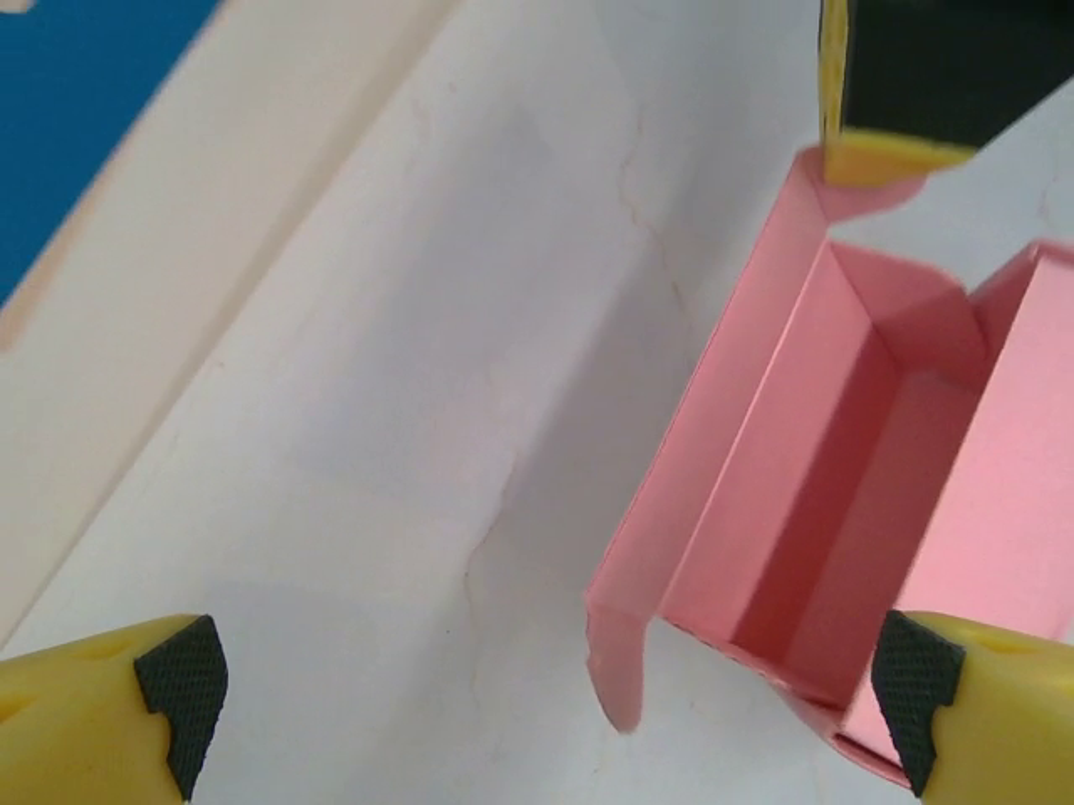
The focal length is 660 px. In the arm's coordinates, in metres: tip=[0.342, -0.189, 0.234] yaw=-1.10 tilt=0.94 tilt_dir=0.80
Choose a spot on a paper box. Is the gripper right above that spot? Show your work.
Paper box: at (866, 453)
Where the gripper would land: (763, 676)
Error right in the image ≈ 0.057 m
Error up in the image ≈ 0.089 m
Image right, in the arm's axes = (cos(yaw), sin(yaw)) = (cos(-1.10), sin(-1.10)) = (0.454, -0.891)
Image up, in the arm's axes = (-sin(yaw), cos(yaw)) = (0.891, 0.454)
Move = error right · image right + error up · image up = 0.057 · (0.454, -0.891) + 0.089 · (0.891, 0.454) = (0.105, -0.010) m
New position = tip + move = (0.342, -0.189) + (0.105, -0.010) = (0.447, -0.199) m
Length of the move = √(0.105² + (-0.010)²) = 0.105 m
Lined up (within 0.02 m)? 0.105 ≥ 0.02, so no
